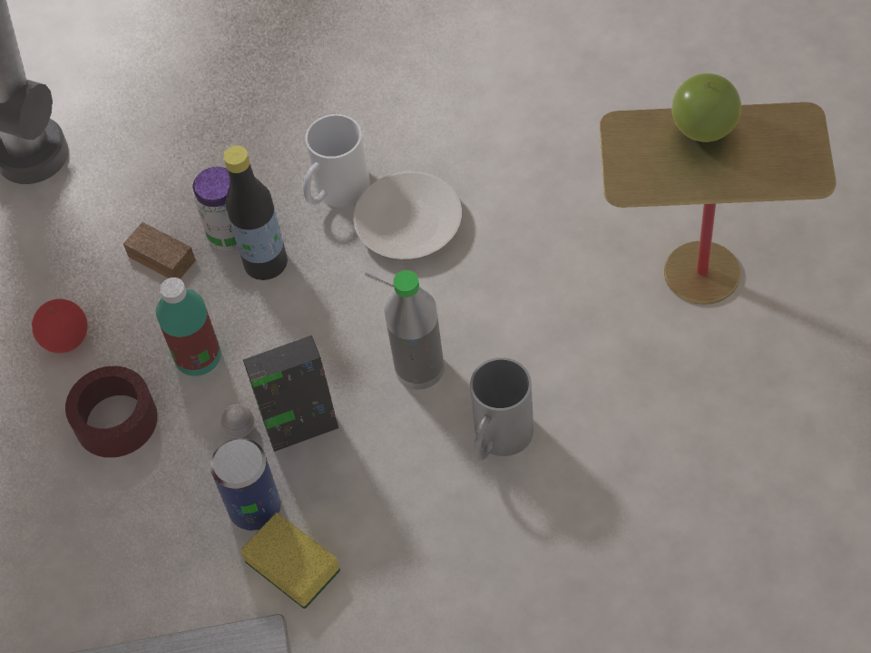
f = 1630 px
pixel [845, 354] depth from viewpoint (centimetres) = 207
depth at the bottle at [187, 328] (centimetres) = 203
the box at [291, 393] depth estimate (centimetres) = 196
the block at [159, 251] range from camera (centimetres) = 219
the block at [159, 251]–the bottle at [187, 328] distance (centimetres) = 21
